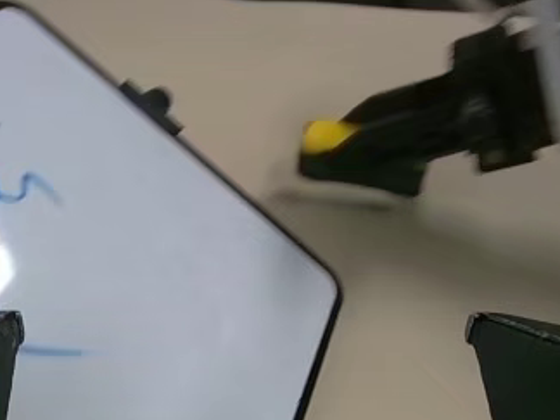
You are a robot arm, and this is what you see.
lens-to-point [235, 286] distance:
28.1 centimetres.
farther target (point [311, 127], point [510, 408]):
Point [311, 127].
point [163, 142] distance from lens:
30.4 centimetres.
distance from camera to point [550, 363]:
8.6 centimetres.
point [318, 330]–point [550, 363] distance:
21.4 centimetres.
est. distance point [235, 286] to point [163, 142]:
7.4 centimetres.
distance camera to point [306, 367]:
27.9 centimetres.
